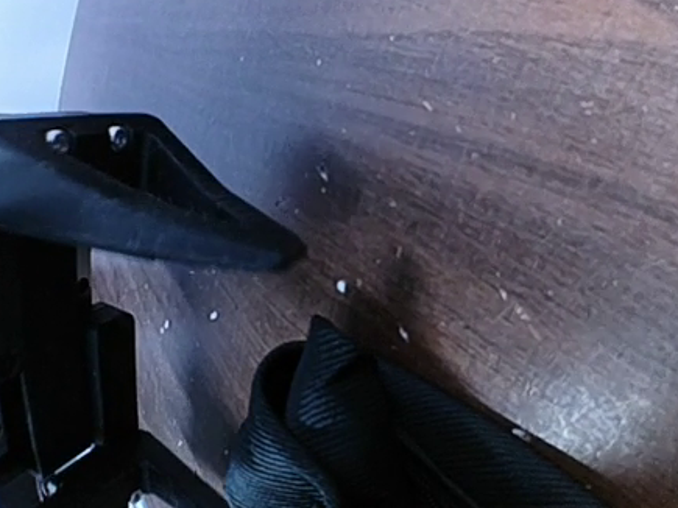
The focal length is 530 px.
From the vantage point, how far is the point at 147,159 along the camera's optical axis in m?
0.138

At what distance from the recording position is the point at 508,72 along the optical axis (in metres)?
0.086

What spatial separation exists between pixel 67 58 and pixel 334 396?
582 millimetres

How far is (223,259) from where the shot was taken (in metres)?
0.103

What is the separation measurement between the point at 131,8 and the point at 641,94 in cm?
31.4

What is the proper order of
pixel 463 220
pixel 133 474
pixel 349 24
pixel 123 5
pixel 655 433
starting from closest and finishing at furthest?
pixel 655 433, pixel 463 220, pixel 349 24, pixel 133 474, pixel 123 5

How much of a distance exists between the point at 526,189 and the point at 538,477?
4.8 cm

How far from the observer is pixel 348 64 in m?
0.121

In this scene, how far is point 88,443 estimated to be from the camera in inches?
6.59

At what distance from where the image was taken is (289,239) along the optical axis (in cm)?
11.2

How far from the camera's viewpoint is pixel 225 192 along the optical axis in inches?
4.96

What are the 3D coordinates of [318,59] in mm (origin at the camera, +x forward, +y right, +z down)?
(131, -5, -50)

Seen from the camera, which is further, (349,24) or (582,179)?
(349,24)

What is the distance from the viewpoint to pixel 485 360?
0.295 feet

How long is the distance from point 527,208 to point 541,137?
12mm

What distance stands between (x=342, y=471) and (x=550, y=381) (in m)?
0.040

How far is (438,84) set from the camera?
0.099 metres

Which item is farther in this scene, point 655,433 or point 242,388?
point 242,388

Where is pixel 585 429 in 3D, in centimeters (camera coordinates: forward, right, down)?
(7.4, 3.8, 2.8)

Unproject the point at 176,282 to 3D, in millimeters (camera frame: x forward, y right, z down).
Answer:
(207, -66, 12)

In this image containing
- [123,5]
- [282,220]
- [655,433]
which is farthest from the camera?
[123,5]

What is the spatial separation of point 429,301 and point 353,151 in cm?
4.0

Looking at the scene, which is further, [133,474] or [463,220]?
[133,474]
